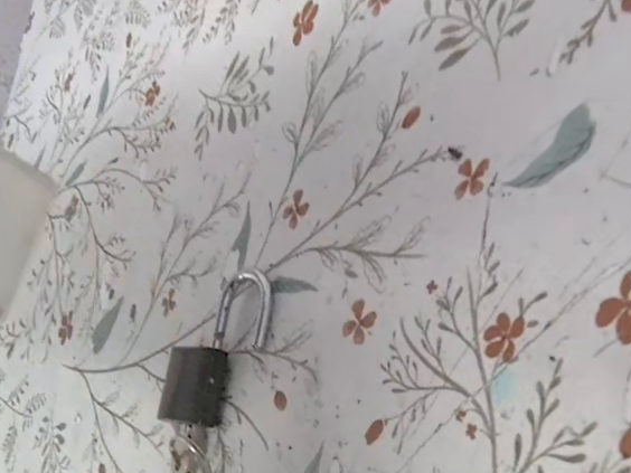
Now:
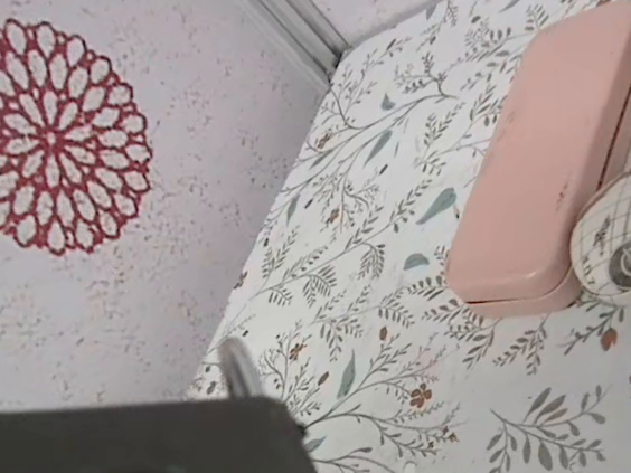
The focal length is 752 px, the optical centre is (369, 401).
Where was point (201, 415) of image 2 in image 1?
moved
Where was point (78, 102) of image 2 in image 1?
out of view
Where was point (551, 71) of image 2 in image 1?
out of view
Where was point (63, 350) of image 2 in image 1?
out of view
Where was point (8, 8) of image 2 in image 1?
out of view
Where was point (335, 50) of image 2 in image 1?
out of view
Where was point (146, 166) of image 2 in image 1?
out of view
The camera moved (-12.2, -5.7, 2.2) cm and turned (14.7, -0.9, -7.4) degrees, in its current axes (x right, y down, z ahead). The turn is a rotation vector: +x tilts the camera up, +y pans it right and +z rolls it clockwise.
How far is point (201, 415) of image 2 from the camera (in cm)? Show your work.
Same point in image 1: it moved, so can't triangulate
Estimated depth ≈ 9.4 cm
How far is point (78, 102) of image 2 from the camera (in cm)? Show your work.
Same point in image 1: out of view, so can't triangulate
Estimated depth ≈ 62.1 cm
